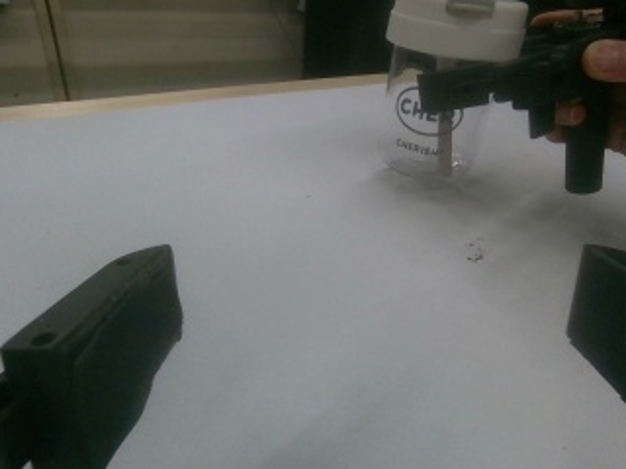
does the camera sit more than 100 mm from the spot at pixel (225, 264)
yep
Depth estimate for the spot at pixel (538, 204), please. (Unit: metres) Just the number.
0.319
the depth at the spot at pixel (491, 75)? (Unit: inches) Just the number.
9.0
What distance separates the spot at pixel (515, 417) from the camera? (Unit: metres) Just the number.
0.162
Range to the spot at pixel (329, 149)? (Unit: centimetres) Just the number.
36.2
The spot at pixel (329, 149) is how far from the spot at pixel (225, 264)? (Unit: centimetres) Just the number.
17.7
